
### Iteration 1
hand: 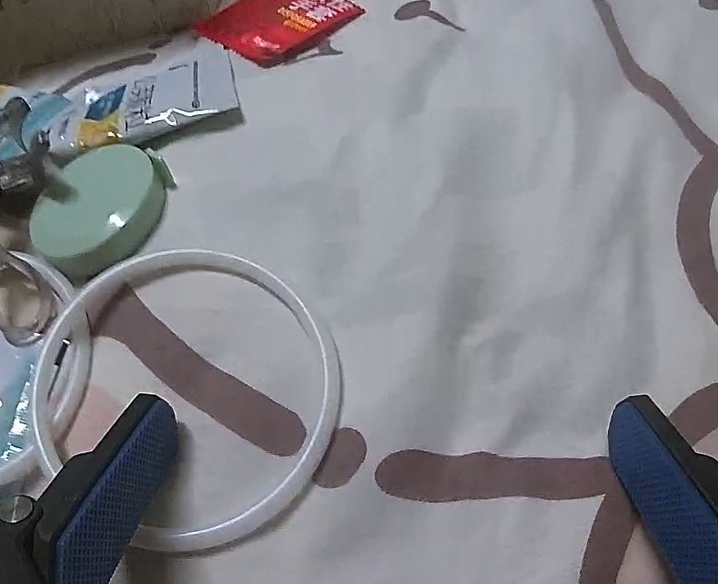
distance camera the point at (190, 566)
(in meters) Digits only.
0.098

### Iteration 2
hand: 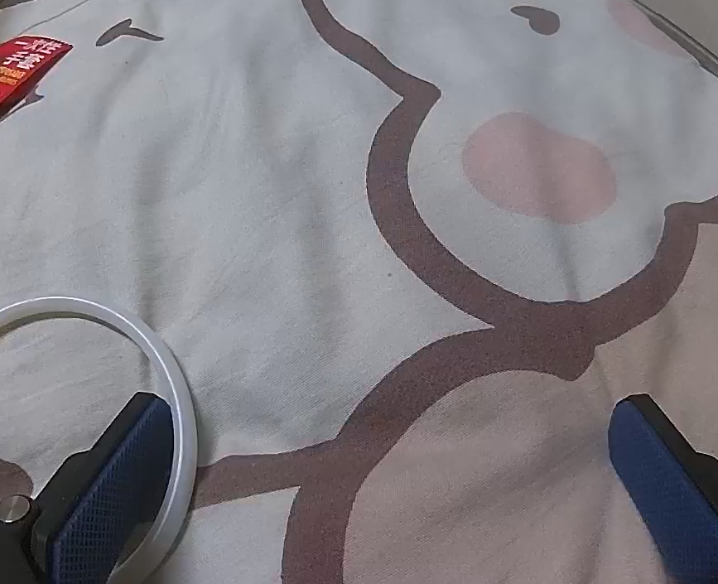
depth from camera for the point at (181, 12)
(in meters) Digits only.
0.202

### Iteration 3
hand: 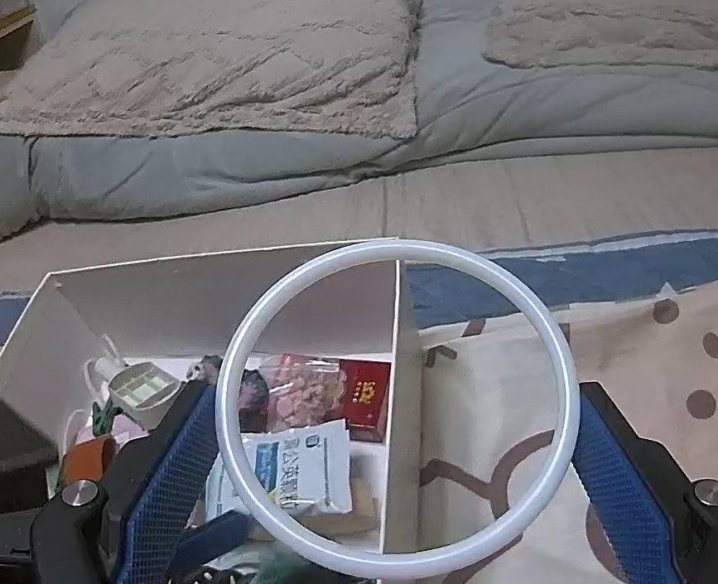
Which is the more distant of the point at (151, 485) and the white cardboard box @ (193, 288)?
white cardboard box @ (193, 288)
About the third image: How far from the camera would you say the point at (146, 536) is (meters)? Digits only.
0.074
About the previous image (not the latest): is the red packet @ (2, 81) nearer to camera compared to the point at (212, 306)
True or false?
false

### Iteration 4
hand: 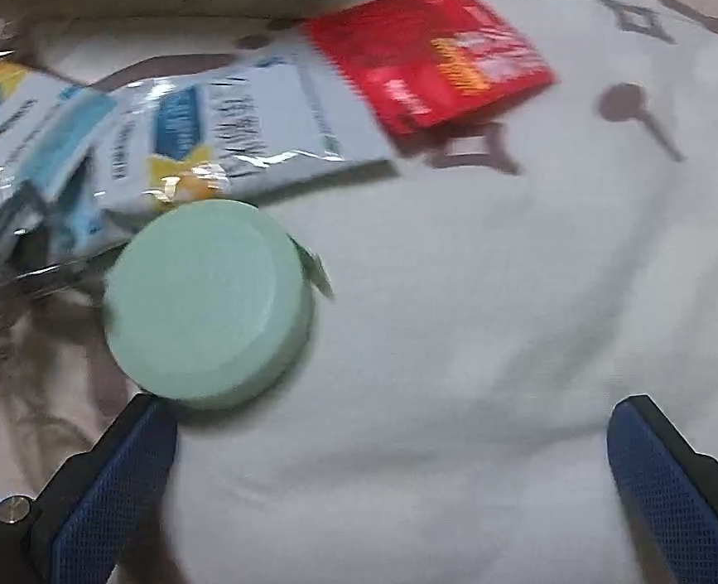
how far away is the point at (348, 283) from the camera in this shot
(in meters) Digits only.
0.120
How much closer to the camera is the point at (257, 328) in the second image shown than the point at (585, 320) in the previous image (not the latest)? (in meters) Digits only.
0.246
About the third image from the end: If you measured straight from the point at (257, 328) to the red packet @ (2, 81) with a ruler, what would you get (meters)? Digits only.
0.186
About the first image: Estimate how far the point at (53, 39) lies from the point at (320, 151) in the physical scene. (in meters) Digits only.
0.199
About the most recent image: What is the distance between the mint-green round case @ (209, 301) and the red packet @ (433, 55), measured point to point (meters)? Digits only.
0.101
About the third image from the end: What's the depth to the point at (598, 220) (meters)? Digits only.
0.127
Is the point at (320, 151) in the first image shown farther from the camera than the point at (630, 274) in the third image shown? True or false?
false
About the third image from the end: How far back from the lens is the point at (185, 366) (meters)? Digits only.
0.111
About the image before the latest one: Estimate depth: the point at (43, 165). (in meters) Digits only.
0.649
